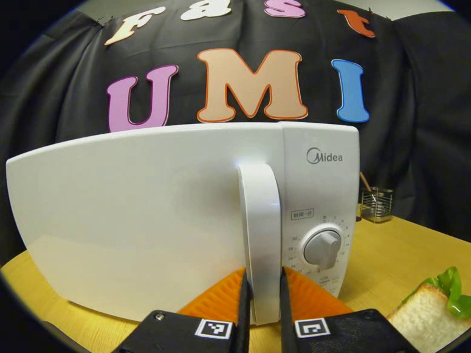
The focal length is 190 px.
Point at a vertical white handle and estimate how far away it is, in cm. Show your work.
Location: (261, 228)
Endpoints: (245, 242), (281, 239)
Size in pixels = √((281 − 245)² + (242 − 239)²) = 36 px
Physical size ≈ 2.0 cm
Depth = focal length × physical size / size in pixels = 190 × 2.0 / 36 = 10.6 cm
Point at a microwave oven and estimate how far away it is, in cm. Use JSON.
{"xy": [141, 217], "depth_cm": 11.4}
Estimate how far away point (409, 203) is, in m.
0.72
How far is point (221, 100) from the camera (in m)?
0.51
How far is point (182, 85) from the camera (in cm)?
49.1
